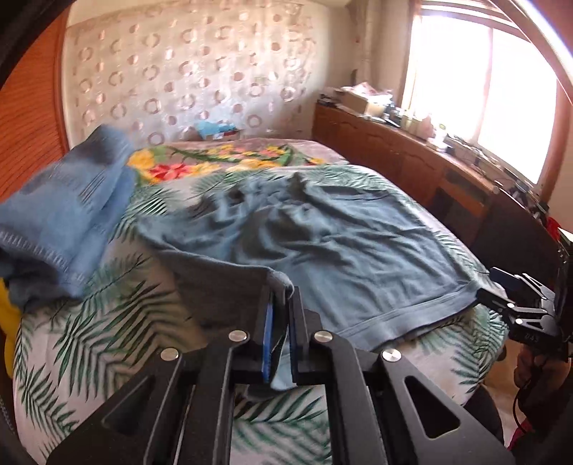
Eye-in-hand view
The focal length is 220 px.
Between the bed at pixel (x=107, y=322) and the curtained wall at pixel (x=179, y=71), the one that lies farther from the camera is the curtained wall.
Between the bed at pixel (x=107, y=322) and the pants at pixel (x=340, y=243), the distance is 26.6 cm.
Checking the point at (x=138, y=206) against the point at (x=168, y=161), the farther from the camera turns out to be the point at (x=168, y=161).
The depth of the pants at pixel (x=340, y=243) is 25.6 cm.
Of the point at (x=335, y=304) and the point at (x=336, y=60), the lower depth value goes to the point at (x=335, y=304).
